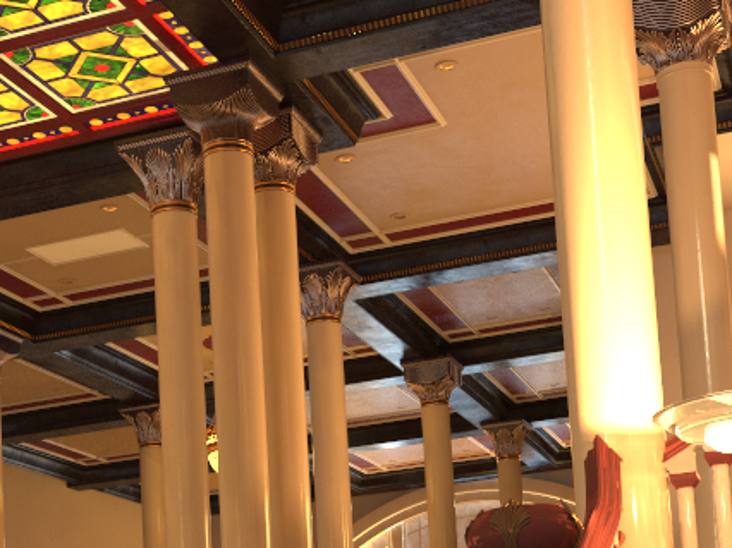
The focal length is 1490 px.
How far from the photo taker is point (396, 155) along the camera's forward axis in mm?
13587

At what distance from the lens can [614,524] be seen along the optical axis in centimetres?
513

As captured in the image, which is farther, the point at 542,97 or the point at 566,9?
the point at 542,97

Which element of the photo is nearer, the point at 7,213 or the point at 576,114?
the point at 576,114

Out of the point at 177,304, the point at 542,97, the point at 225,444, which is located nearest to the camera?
the point at 225,444

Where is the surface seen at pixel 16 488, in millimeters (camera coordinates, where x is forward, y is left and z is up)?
(23519, 5524, -3354)

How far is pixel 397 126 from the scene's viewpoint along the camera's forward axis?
42.7 ft

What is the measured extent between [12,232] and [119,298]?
7.22ft

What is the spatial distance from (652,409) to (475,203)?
9.35m

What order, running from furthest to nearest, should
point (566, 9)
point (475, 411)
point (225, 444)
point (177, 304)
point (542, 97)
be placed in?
point (475, 411), point (542, 97), point (177, 304), point (225, 444), point (566, 9)

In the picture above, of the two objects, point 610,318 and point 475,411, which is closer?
point 610,318

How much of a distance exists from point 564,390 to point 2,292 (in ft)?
30.5

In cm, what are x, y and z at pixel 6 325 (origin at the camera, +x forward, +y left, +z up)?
(1647, 392, -56)

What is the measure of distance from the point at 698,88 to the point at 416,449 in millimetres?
15825

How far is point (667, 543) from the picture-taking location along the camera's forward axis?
541 centimetres

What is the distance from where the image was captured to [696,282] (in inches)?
391

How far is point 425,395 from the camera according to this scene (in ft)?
61.8

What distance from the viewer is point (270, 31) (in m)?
10.9

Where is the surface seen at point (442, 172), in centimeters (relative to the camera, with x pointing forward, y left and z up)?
(1404, -67, 87)

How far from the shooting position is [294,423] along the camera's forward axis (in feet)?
36.7

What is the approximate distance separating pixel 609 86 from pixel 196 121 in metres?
5.67

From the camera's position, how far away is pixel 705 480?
9.55 m

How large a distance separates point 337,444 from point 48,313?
4.12 metres
